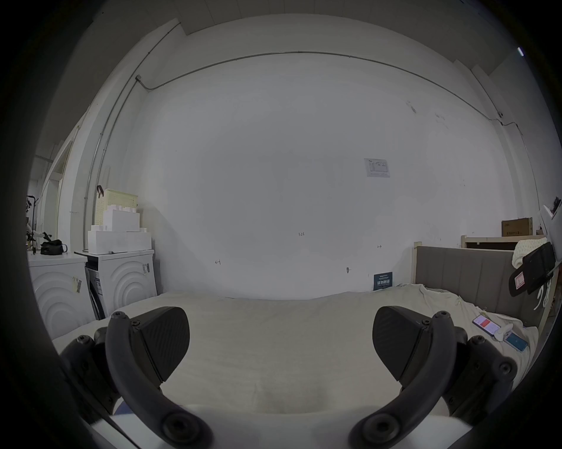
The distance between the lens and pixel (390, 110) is 1204 mm.
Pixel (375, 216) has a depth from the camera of 1161 mm.
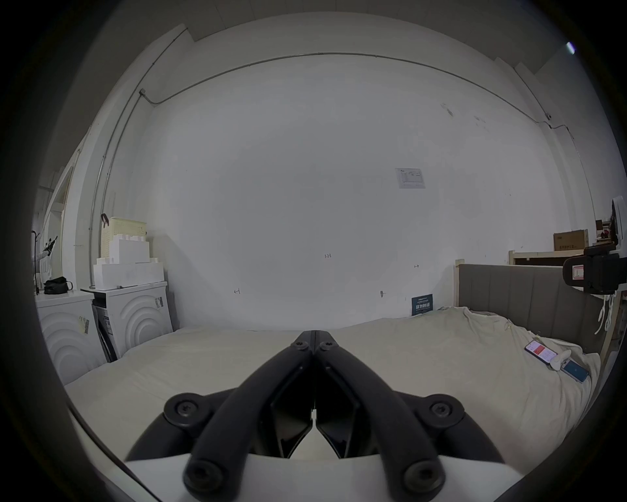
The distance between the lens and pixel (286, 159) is 1219 mm.
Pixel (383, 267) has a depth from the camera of 1162 mm.
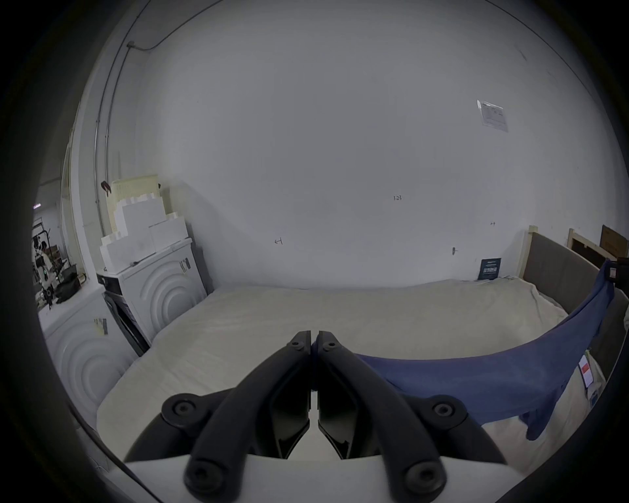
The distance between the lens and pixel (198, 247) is 1193 mm.
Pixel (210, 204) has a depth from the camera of 1046 mm.
